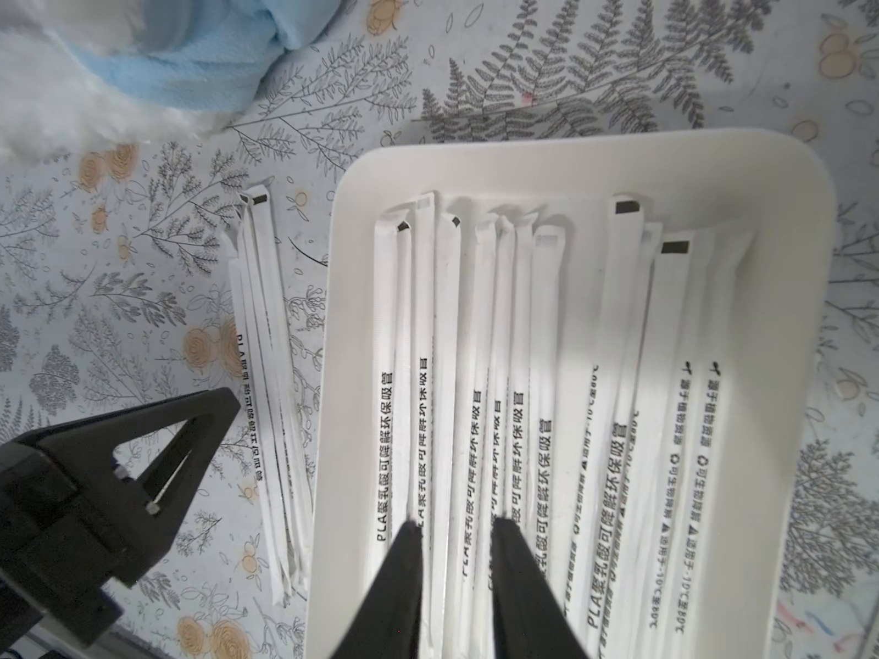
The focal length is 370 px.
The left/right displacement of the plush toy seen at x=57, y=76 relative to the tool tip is 19.0cm left.
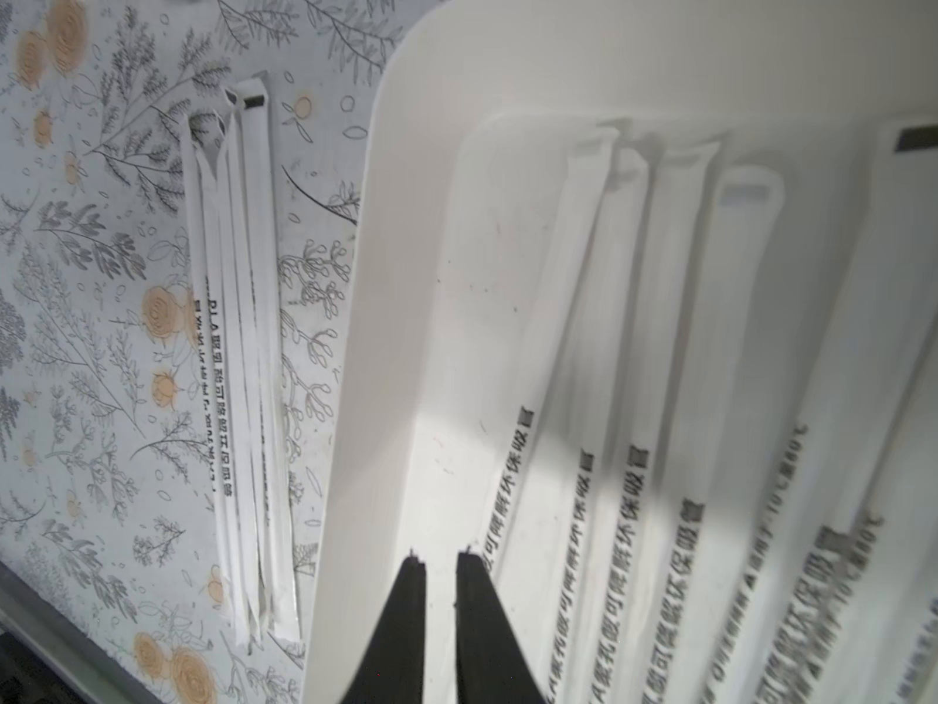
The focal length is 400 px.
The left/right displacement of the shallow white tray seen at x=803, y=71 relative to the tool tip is 8.2cm right.
